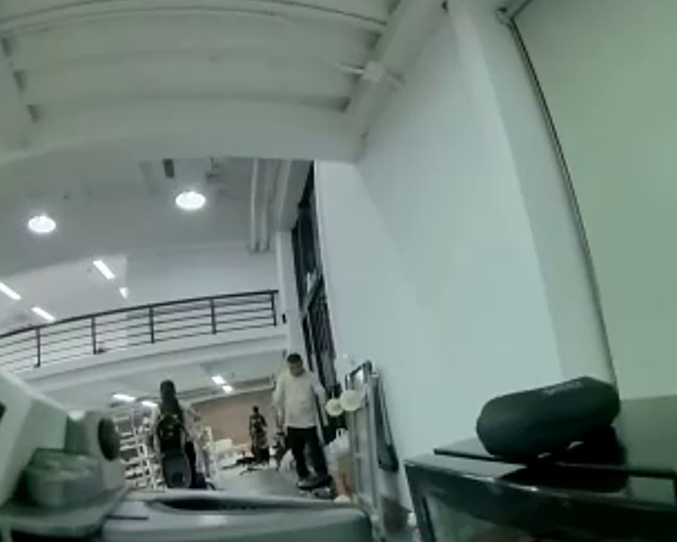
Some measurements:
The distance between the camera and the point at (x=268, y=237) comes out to 30.8 ft.
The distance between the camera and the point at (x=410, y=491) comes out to 1.2 ft.
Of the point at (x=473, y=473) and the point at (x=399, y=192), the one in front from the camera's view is the point at (x=473, y=473).
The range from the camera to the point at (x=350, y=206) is 8.6 ft.
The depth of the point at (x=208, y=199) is 26.3 ft.
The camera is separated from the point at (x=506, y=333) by 3.1 ft.
